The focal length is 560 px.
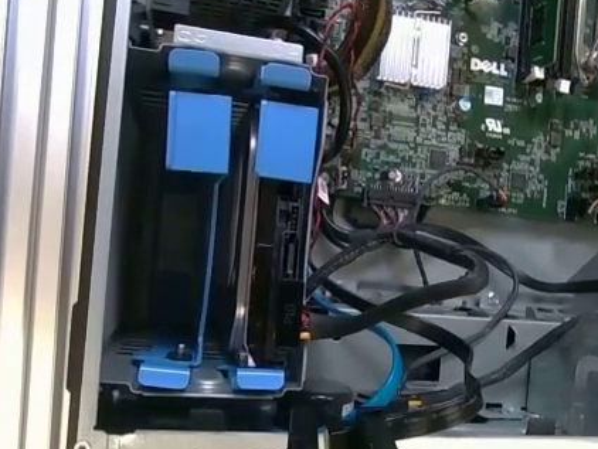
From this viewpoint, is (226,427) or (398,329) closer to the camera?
(226,427)

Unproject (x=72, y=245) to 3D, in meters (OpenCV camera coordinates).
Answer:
(-0.130, 0.012, 0.321)

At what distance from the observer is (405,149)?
34.8 cm

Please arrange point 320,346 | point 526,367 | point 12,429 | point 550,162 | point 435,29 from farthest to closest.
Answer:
point 550,162 > point 435,29 > point 12,429 > point 526,367 > point 320,346

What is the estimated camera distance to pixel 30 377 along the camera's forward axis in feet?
1.012

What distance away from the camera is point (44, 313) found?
1.028 feet

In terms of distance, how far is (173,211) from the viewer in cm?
32.4

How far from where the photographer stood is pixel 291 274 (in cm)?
19.6

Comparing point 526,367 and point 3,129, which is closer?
point 526,367

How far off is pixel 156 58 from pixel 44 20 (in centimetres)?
17.7

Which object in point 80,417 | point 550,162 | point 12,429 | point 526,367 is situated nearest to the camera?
point 80,417

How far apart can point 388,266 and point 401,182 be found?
0.053 m

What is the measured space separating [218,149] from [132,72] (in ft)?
0.140

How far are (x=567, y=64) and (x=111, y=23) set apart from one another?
30.5 cm

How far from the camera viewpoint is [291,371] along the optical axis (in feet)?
0.628

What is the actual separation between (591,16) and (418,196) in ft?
0.584

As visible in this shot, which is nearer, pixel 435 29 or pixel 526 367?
pixel 526 367

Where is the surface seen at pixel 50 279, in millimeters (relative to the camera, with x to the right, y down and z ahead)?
(-142, 32, 316)

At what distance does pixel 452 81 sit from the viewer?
1.169 ft

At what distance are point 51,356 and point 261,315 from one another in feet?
0.590

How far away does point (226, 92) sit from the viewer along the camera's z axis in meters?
0.196

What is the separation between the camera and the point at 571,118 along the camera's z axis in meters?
0.377

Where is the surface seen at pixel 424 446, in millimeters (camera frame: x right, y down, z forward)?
(43, 76, 187)
